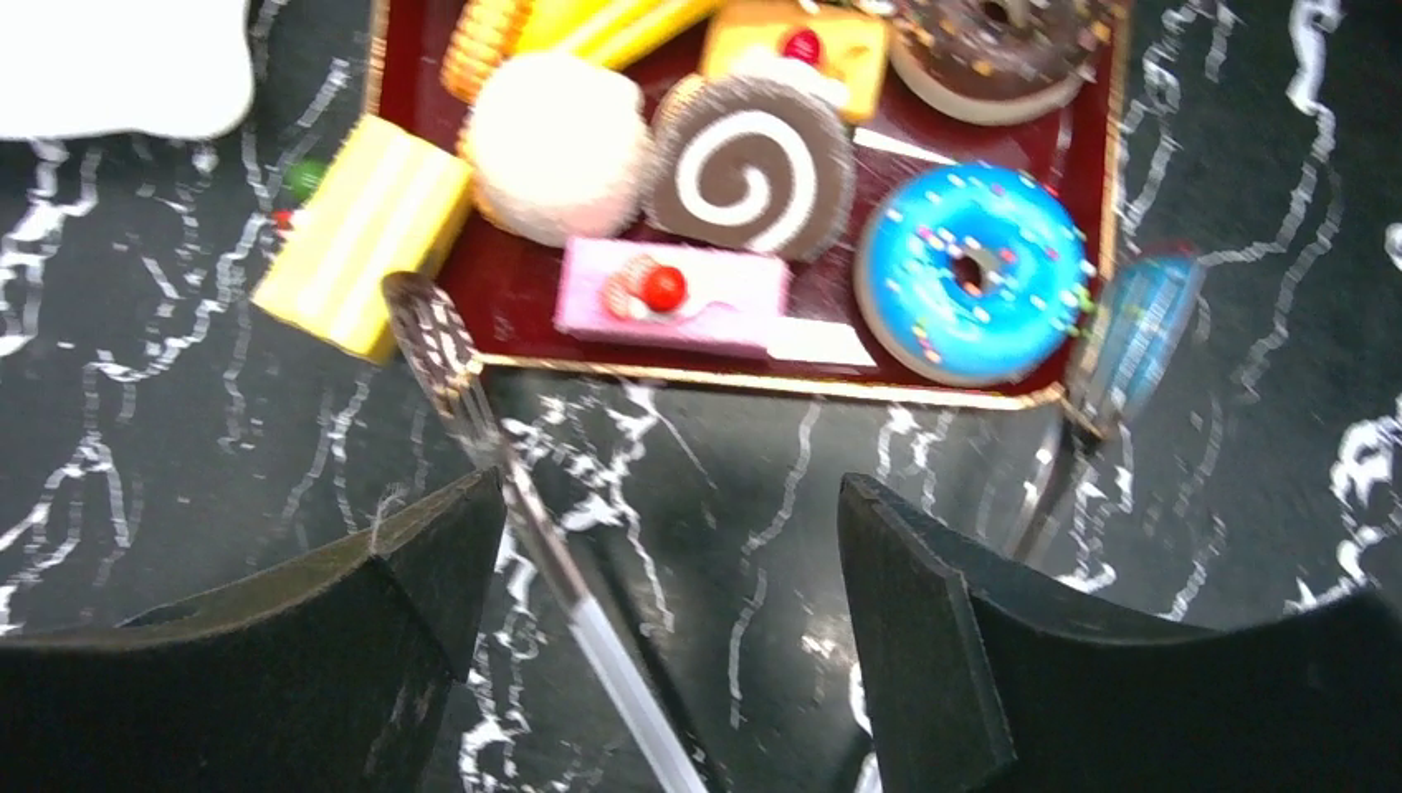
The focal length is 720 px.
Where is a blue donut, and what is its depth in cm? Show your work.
Pixel: (971, 331)
Opposite edges: (891, 194), (1050, 353)
Span in the image = √((1050 − 891)² + (353 − 194)²) = 225 px
Actual span ≈ 6.7 cm
Depth = focal length × actual span ÷ span in the image = 720 × 6.7 ÷ 225 = 21.4 cm
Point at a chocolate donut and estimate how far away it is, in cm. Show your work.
Pixel: (991, 56)
Opposite edges: (891, 62), (1090, 62)
Span in the image = 1090 − 891 = 199 px
Actual span ≈ 5.9 cm
Depth = focal length × actual span ÷ span in the image = 720 × 5.9 ÷ 199 = 21.3 cm
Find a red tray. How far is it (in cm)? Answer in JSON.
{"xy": [498, 280], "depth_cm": 24.6}
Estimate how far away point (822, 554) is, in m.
0.243
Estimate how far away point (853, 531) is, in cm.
13.3
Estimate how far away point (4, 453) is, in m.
0.252
